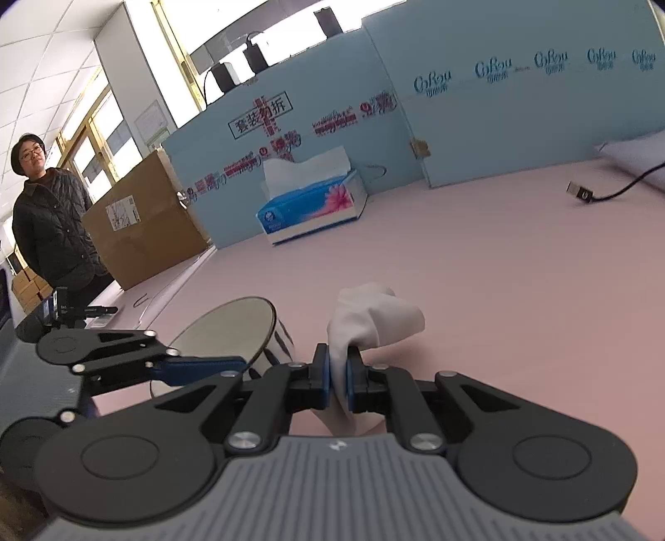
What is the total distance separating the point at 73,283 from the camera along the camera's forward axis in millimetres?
1018

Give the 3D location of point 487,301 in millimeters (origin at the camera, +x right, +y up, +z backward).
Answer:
(107, -18, -198)

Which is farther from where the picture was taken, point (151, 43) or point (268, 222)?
point (151, 43)

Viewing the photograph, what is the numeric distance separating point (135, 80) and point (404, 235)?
2506 mm

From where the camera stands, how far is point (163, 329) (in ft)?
1.319

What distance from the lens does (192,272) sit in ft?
1.947

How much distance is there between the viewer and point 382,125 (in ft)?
1.461

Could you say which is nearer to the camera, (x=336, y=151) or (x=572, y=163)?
(x=572, y=163)

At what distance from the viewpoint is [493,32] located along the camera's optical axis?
0.261m

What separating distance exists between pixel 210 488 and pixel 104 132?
4.037m

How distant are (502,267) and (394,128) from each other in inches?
12.64

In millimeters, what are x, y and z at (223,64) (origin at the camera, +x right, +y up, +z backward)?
(-236, 446, -508)

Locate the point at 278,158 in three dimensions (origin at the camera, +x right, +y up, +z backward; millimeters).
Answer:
(-96, 197, -489)

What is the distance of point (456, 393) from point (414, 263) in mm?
213

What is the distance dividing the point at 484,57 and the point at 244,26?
3.183m

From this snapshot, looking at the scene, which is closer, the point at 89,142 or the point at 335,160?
the point at 335,160

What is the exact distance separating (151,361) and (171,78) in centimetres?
255.3

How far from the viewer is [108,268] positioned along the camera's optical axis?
0.785 m

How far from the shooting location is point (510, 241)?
0.242m

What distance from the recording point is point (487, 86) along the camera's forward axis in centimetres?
30.9

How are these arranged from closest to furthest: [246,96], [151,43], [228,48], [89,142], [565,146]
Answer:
[565,146], [246,96], [151,43], [228,48], [89,142]

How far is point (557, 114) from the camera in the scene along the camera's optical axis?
0.287m

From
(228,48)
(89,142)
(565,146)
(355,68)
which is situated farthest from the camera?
(89,142)
